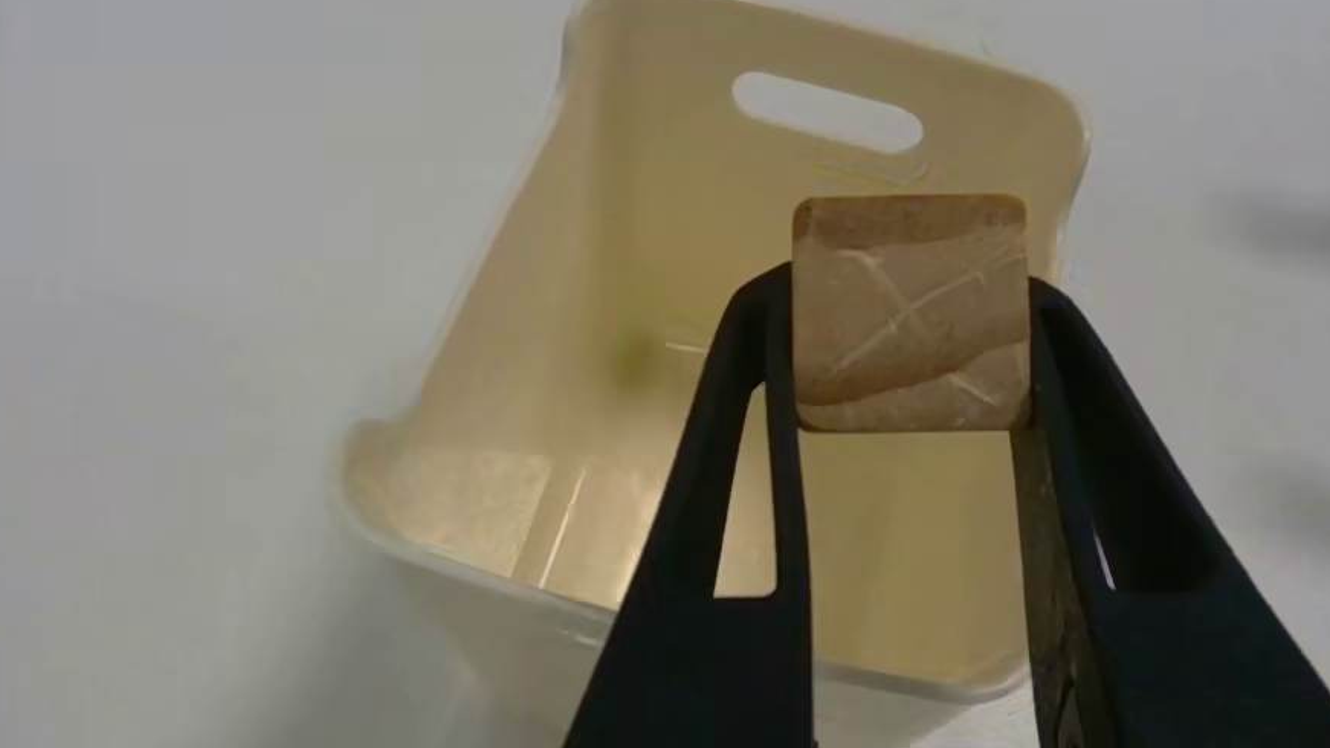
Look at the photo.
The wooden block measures 26 mm across.
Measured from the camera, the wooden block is 109 mm away.
